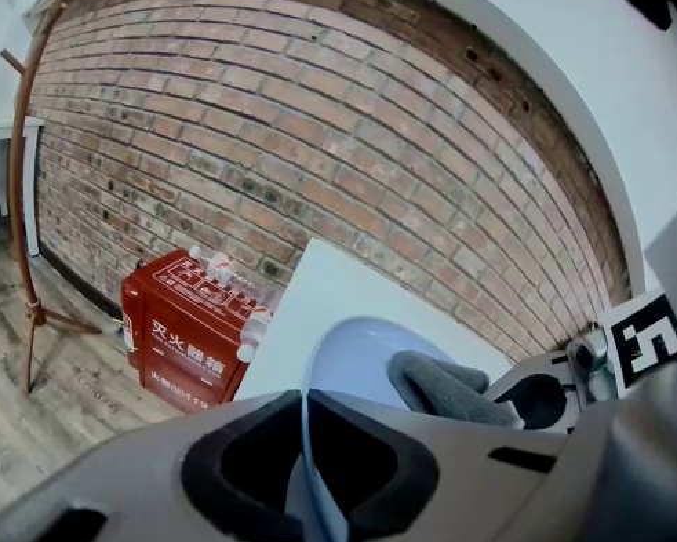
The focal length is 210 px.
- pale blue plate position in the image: (352, 350)
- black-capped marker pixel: no black-capped marker in view
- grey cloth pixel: (446, 386)
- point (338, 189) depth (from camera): 48.3cm
